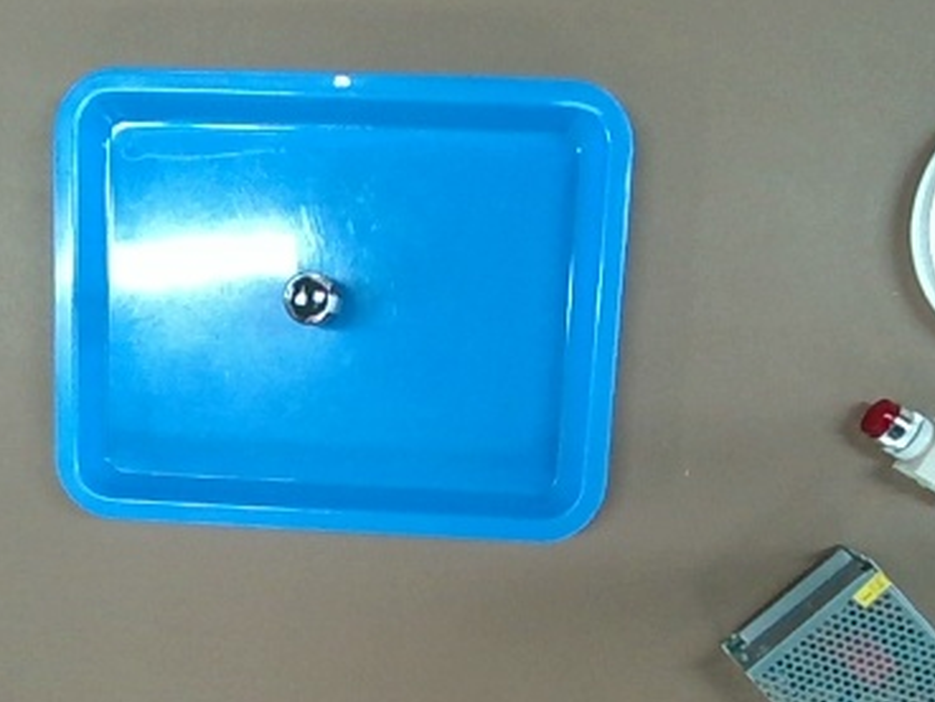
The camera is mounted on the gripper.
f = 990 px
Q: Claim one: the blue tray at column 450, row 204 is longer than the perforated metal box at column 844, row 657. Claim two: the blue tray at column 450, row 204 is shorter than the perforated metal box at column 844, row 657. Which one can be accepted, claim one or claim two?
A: Claim one.
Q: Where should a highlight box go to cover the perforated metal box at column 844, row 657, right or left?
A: Right.
